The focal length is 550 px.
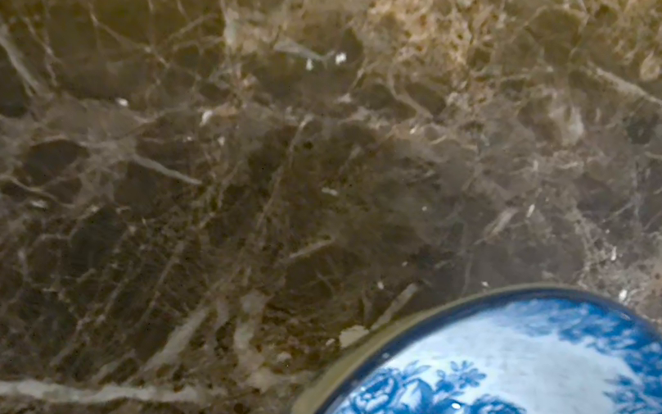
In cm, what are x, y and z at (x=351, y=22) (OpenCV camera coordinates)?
(0.4, -4.4, 15.9)

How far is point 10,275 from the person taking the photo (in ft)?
0.38

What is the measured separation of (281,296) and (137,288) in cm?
3.8

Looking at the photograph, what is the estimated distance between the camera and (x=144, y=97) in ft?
0.44

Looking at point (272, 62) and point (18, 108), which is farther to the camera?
point (272, 62)

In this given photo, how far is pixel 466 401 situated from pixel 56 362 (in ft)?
0.34

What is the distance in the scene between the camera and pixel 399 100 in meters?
0.16

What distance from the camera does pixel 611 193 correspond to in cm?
19.7

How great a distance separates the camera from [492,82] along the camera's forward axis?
0.18 m

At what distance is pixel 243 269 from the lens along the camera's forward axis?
141 mm

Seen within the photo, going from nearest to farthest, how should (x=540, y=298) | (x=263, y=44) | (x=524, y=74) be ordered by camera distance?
(x=540, y=298) < (x=263, y=44) < (x=524, y=74)

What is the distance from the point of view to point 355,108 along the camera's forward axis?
0.520 feet

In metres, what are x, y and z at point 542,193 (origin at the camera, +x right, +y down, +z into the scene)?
(0.063, -0.002, 0.185)

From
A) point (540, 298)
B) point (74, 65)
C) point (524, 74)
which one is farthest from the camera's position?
point (524, 74)

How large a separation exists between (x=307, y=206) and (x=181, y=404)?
0.193ft

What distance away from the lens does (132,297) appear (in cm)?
12.8

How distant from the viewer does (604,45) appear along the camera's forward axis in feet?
0.65

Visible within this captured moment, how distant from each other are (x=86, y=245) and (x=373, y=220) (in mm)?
77

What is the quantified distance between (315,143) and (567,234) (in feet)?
0.29

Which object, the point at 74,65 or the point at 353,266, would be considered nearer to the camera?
the point at 74,65

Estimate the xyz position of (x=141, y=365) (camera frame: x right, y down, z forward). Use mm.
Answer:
(-47, 37, 128)

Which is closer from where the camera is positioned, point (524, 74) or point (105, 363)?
point (105, 363)

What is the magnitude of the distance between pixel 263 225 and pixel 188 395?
0.04 metres
